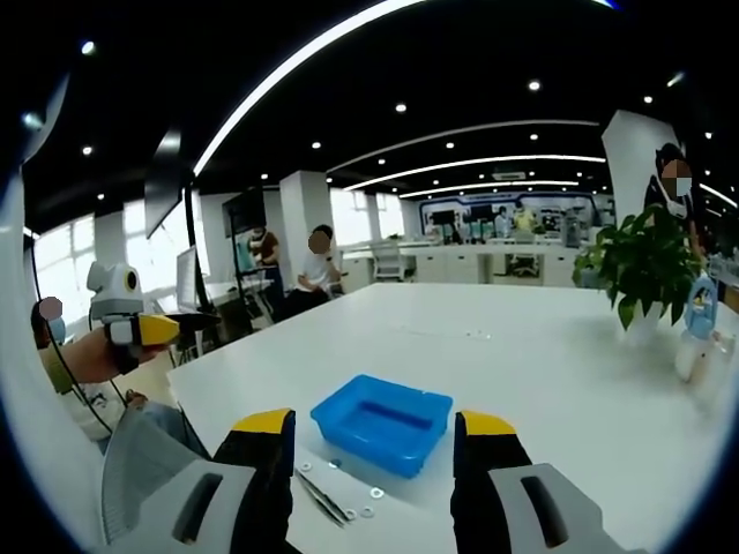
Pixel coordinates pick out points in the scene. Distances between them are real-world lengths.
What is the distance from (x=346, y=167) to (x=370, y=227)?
1647 millimetres

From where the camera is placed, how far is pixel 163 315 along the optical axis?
0.771 feet

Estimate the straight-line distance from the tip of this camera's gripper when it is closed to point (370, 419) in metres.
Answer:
0.257

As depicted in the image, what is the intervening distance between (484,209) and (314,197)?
3.430 metres

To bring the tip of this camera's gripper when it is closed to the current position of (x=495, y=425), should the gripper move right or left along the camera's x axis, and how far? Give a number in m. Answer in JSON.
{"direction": "right", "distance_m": 0.045}

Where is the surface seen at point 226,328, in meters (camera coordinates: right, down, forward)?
(-1.706, 0.397, 2.474)

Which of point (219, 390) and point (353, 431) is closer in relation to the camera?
point (353, 431)

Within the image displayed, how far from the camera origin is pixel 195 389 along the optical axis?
44.3 centimetres

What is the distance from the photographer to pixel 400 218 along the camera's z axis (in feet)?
18.236

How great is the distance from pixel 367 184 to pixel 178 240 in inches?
156.07

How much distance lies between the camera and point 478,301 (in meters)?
0.837

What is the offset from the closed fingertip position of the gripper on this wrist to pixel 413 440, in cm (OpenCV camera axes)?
(5.2, 13.9, 16.5)

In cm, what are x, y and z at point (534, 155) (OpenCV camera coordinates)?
(292.1, -252.7, 317.0)

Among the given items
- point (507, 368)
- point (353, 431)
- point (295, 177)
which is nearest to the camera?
point (353, 431)

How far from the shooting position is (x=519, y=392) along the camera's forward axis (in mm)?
339

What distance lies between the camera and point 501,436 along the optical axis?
0.228ft

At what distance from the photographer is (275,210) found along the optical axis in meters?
4.397

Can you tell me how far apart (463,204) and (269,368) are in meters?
5.560

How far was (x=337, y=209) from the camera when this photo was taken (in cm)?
504.0

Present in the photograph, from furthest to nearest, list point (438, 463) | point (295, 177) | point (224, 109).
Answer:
point (295, 177)
point (224, 109)
point (438, 463)

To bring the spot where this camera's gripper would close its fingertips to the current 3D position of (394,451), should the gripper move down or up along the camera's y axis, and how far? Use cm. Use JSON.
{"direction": "down", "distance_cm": 11.1}

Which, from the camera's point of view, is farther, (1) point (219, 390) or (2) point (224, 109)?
(2) point (224, 109)

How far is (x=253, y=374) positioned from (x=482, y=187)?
5.803 meters

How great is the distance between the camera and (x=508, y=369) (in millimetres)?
412

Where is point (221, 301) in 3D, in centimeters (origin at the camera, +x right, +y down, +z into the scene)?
(-133.3, 6.5, 185.1)

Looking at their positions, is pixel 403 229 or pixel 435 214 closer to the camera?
pixel 435 214

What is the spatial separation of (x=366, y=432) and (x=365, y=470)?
7.0 cm
